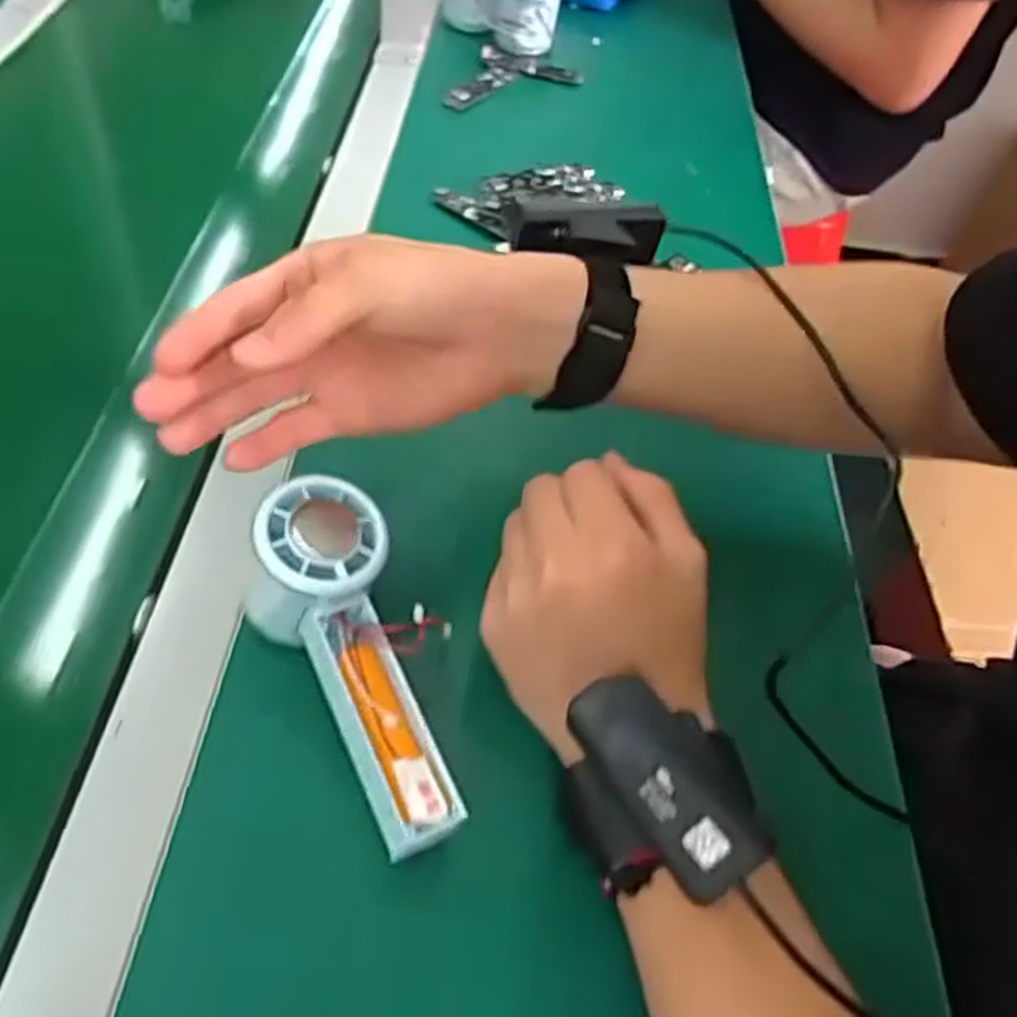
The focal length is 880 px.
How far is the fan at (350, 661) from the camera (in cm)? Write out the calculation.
Edges: (290, 479), (397, 862)
Real span: about 16.6 cm
Apparent span = sqrt((397 - 290)^2 + (862 - 479)^2) = 398 px
Distance from the camera = focal length * real span / apparent span = 880 * 16.6 / 398 = 36.7 cm
